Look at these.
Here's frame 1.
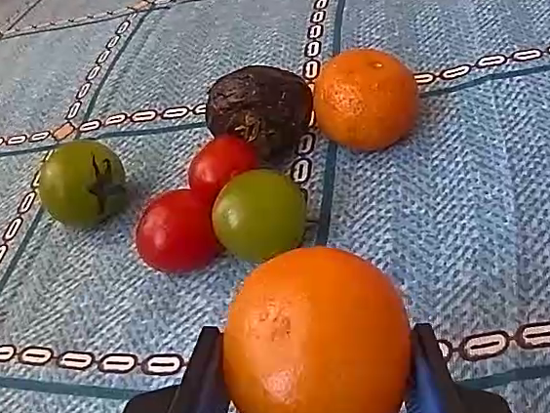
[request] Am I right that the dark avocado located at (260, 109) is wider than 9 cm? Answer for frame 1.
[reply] no
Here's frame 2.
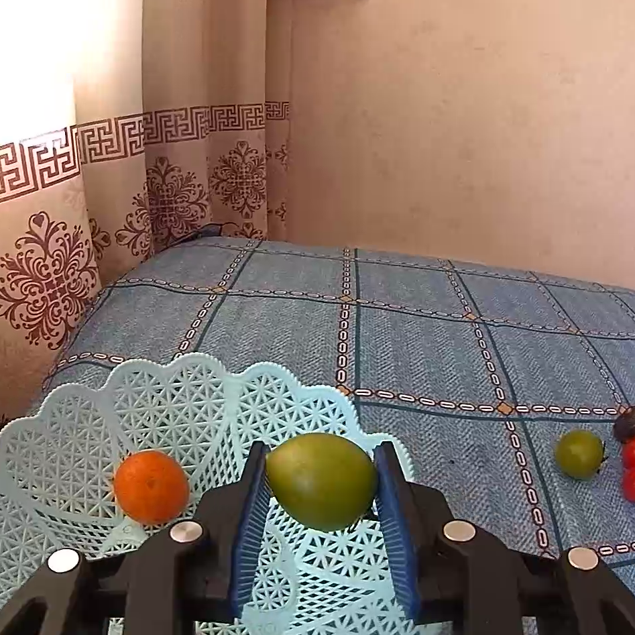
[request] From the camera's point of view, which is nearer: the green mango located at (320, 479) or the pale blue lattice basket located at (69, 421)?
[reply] the green mango
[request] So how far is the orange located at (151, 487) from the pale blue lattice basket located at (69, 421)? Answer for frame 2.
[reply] 6.2 cm
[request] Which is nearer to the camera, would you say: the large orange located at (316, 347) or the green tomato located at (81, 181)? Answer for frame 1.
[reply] the large orange
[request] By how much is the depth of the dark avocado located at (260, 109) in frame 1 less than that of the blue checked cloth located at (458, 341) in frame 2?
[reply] 14.4 cm
